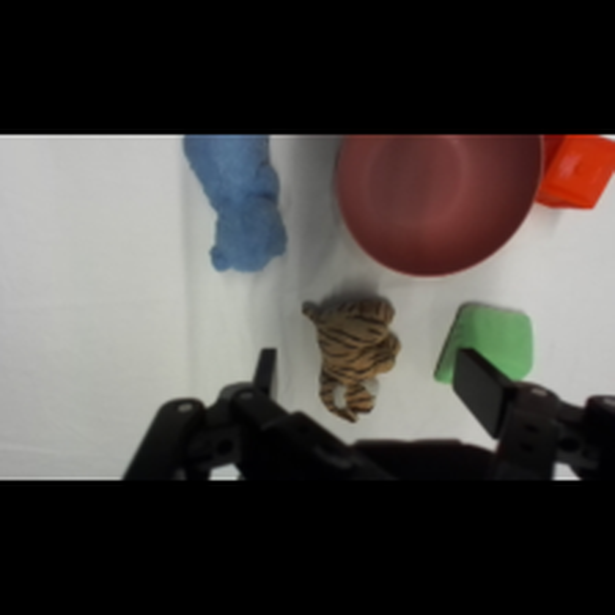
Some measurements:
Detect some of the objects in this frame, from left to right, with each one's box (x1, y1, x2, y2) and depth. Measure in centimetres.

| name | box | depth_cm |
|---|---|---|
| blue plush toy | [184, 135, 288, 272] | 29.6 |
| tiger plush toy | [305, 299, 401, 423] | 32.7 |
| red bowl | [338, 135, 544, 277] | 34.6 |
| green sponge | [437, 305, 533, 384] | 35.1 |
| red plastic block | [538, 135, 615, 209] | 29.0 |

